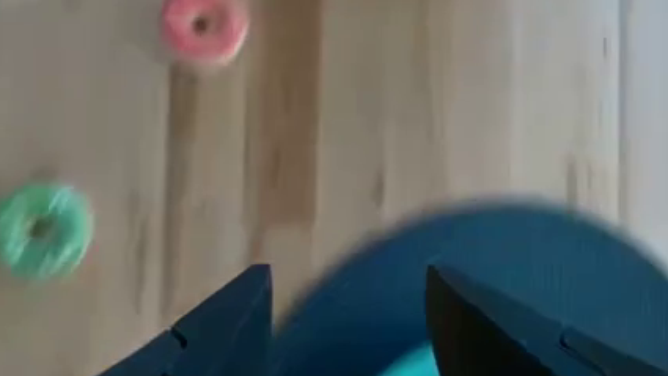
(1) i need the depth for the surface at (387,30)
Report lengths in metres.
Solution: The surface at (387,30) lies at roughly 0.325 m from the camera.
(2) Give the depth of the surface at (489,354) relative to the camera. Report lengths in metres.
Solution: Measured from the camera, the surface at (489,354) is 0.078 m away.
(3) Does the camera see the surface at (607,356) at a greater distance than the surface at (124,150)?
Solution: no
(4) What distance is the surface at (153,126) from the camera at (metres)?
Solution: The z-distance from the camera to the surface at (153,126) is 0.280 m.
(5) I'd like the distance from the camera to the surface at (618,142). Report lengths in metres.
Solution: The image puts the surface at (618,142) at a depth of 0.375 m.
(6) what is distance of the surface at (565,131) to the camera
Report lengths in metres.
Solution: The surface at (565,131) appears at a camera distance of 0.362 m.
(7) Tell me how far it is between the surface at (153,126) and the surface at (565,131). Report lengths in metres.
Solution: The direct distance between the surface at (153,126) and the surface at (565,131) works out to 0.273 m.
